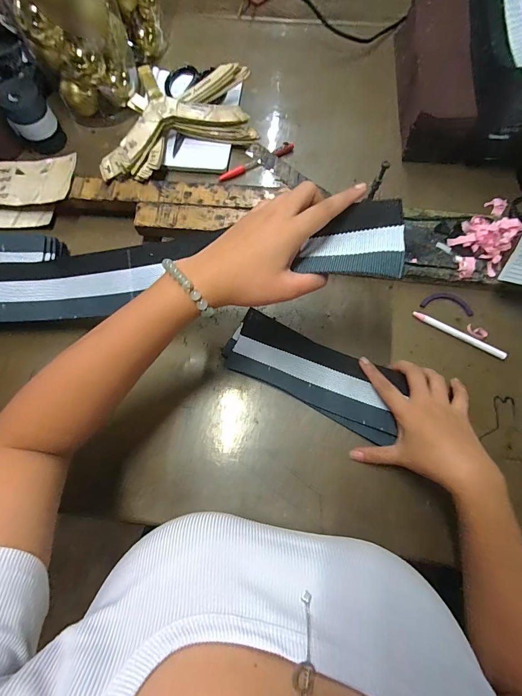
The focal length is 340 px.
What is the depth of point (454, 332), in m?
0.428
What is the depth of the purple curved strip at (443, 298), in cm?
45.0
